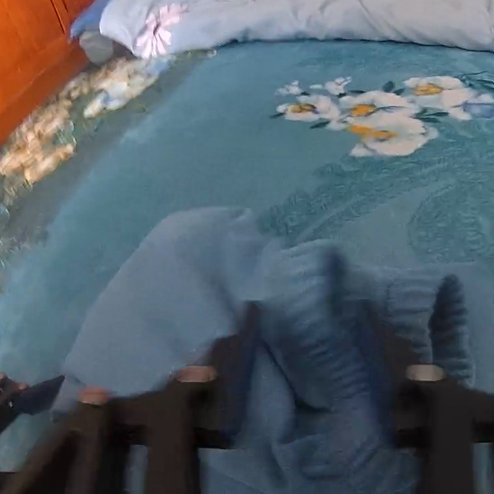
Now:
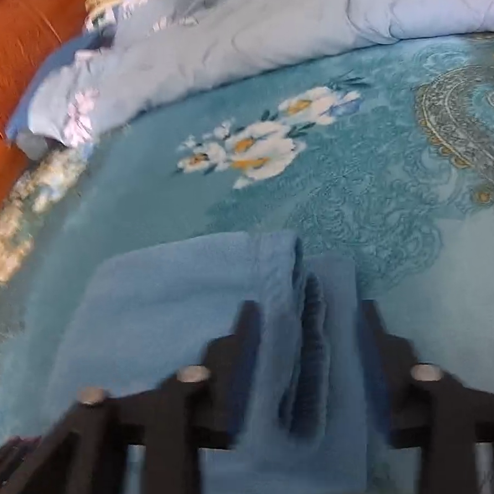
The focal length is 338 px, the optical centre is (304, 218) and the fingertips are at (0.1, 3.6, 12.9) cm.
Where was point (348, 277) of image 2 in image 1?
[489, 296]
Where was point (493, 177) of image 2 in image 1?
out of view
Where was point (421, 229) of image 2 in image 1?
out of view
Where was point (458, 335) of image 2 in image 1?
out of view
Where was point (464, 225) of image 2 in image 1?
out of view
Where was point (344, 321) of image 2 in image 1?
[485, 342]
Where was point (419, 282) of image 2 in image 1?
out of view
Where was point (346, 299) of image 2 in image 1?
[487, 318]
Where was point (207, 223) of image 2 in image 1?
[317, 185]
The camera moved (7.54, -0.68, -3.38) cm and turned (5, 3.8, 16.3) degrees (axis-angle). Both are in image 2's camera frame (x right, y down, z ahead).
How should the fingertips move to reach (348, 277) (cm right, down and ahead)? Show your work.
Same point in image 1: (489, 296)
Lens distortion: too large to triangulate
Estimated depth ≈ 20.3 cm
Right of the camera = (x − centre x) × depth ÷ focal length = (348 − 304) × 20.3 ÷ 338 = 2.6 cm
Down from the camera = (y − centre y) × depth ÷ focal length = (277 − 218) × 20.3 ÷ 338 = 3.5 cm
Offset = (right, down, depth) − fingertips = (2.6, 3.5, 20.3) − (0.1, 3.6, 12.9) = (2.5, -0.1, 7.4) cm
Between the fingers? no
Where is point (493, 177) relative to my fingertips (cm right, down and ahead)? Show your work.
Same point in image 1: out of view, so can't triangulate
Estimated depth ≈ 21.7 cm
Right of the camera ≈ 13.8 cm
Down from the camera ≈ -3.0 cm
Offset = (right, down, depth) − fingertips = (13.8, -3.0, 21.7) − (0.1, 3.6, 12.9) = (13.7, -6.6, 8.8) cm
Between the fingers? no
